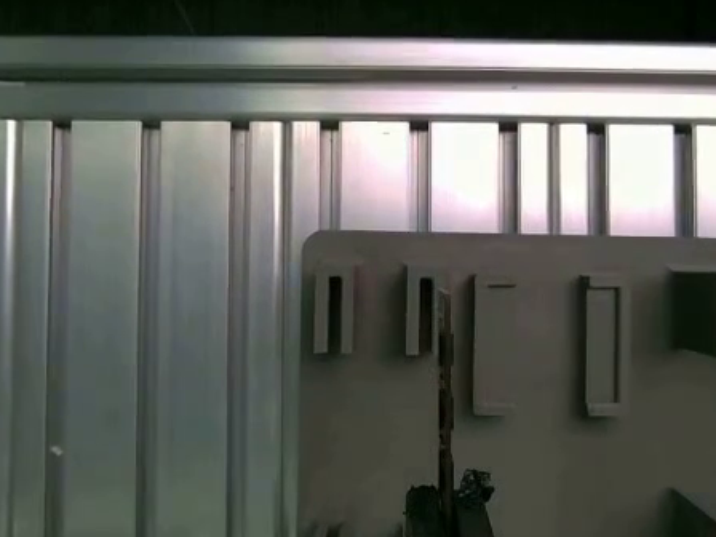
1. Estimate the true distance between the spot at pixel [312, 405] and the spot at pixel [163, 304]. No need to be exact.
around 78 millimeters
2. Judging from the image, how far is the grey holder plate located at [563, 494] from the spot at pixel [298, 227]? No need to be exact.
around 163 millimeters
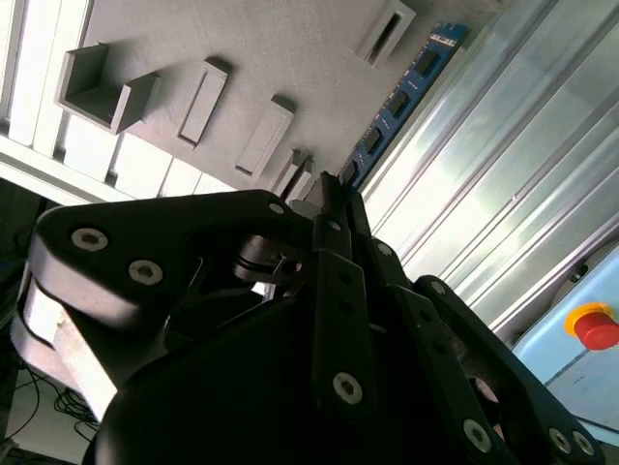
3. Estimate the true distance between the ram located at [397, 101] and the spot at pixel [532, 53]. No need to be exact.
around 154 millimeters
4. Judging from the image, how far is the spot at pixel [260, 315] from the spot at pixel [322, 380]? No need to be exact.
around 21 millimeters
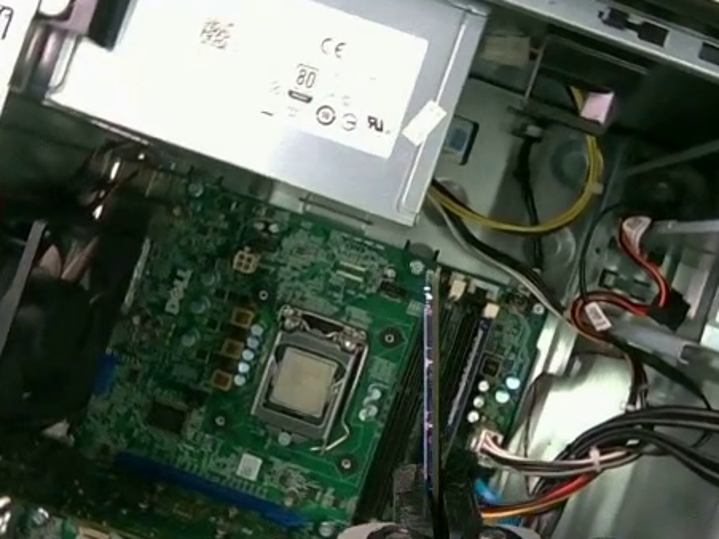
5. Estimate the true distance between the processor located at [303, 385] and the long black sockets located at [463, 367]. No need to be exact.
around 89 millimeters
6. Judging from the image, how far is the spot at pixel [235, 354] from the spot at pixel [496, 180]? No need to be exact.
around 177 millimeters
